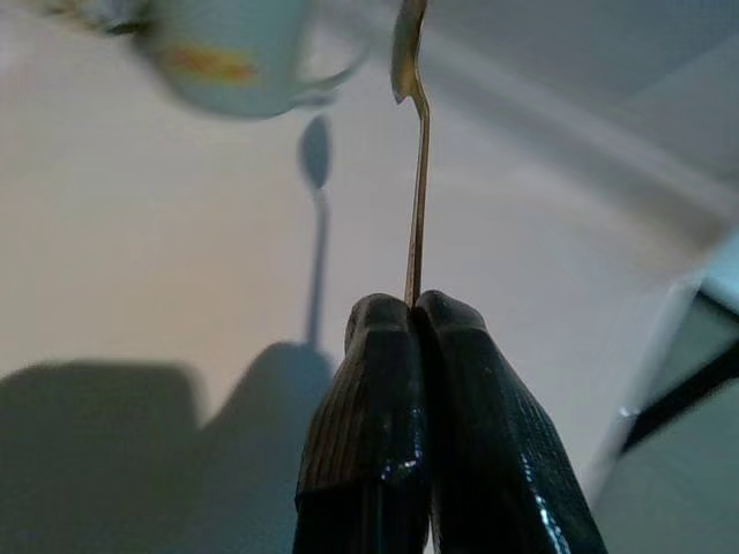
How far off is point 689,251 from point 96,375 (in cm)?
29.5

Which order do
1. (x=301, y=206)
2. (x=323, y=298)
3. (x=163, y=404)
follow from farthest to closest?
(x=301, y=206), (x=323, y=298), (x=163, y=404)

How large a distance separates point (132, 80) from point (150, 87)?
1.2cm

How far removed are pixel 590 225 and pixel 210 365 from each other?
22.5 cm

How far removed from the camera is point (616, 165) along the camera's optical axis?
0.28 m

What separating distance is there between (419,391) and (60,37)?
328mm

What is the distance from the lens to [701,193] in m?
0.26

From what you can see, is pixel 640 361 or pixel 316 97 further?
pixel 316 97

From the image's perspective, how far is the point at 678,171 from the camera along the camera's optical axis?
0.851 feet

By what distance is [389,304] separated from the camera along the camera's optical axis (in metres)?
0.10

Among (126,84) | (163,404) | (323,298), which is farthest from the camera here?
(126,84)

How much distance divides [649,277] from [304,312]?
7.48 inches

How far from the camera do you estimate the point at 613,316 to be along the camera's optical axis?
0.22 m

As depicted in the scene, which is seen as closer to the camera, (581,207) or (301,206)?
(301,206)

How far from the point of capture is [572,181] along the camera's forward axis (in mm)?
289

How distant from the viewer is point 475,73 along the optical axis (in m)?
0.31

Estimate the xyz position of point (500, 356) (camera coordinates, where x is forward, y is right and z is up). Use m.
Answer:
(0.074, 0.020, -0.013)

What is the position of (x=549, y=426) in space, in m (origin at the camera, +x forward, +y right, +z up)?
(0.067, 0.025, -0.021)

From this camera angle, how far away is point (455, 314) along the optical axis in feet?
0.28

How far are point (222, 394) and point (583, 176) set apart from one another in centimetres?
24.3

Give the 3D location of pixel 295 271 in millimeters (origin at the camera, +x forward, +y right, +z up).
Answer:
(190, -32, 2)

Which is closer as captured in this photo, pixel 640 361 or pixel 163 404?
pixel 163 404

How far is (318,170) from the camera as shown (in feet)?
0.81
